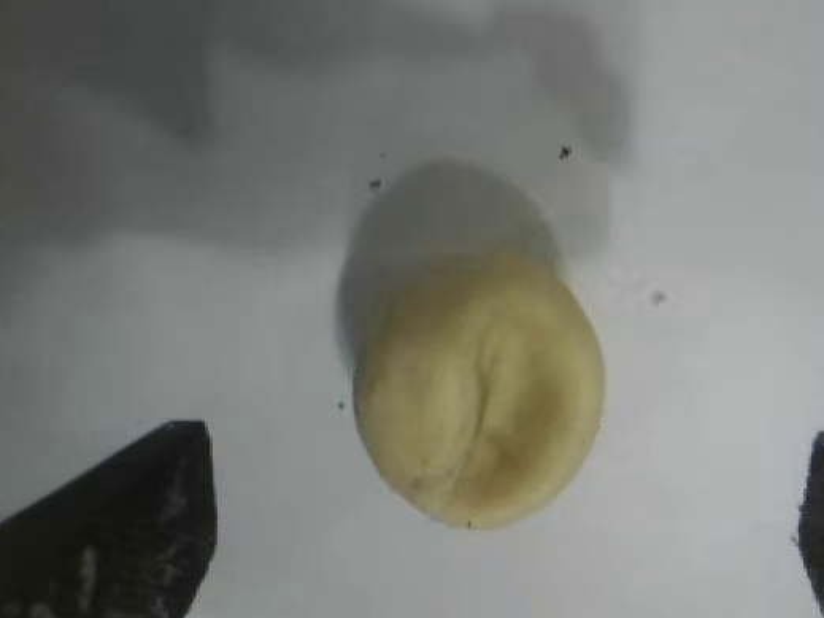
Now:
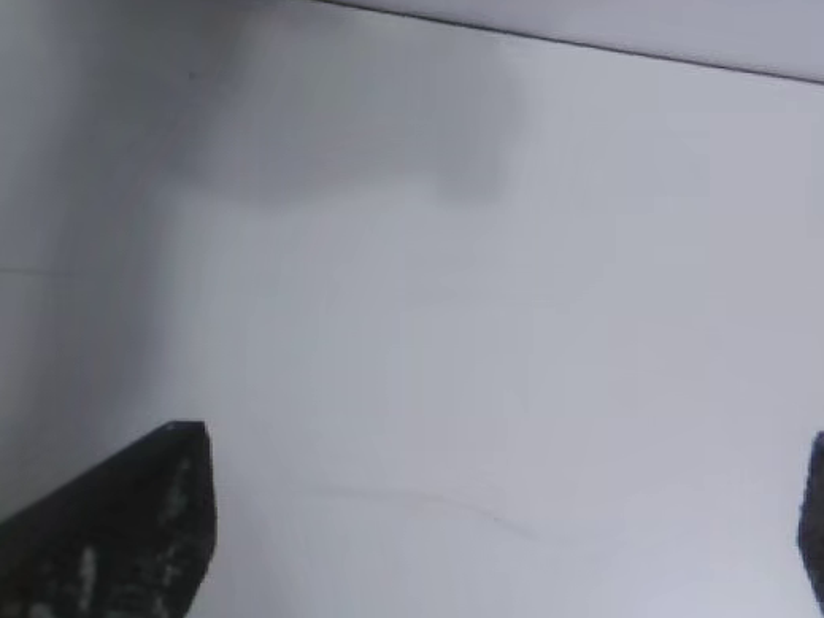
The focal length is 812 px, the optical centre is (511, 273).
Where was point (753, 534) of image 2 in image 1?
out of view
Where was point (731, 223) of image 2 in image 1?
out of view
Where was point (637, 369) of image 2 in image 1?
out of view
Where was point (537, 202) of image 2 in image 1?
out of view
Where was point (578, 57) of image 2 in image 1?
out of view
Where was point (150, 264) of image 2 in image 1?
out of view
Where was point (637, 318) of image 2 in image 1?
out of view
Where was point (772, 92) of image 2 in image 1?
out of view
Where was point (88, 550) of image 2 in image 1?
on the gripper
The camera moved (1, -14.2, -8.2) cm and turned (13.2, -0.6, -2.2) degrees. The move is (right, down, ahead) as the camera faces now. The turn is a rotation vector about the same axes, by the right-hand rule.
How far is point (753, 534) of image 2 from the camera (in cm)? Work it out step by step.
Match in image 1: out of view, so can't triangulate
Estimated depth ≈ 28.9 cm
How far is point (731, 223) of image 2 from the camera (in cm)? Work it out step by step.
Match in image 1: out of view, so can't triangulate
Estimated depth ≈ 29.9 cm
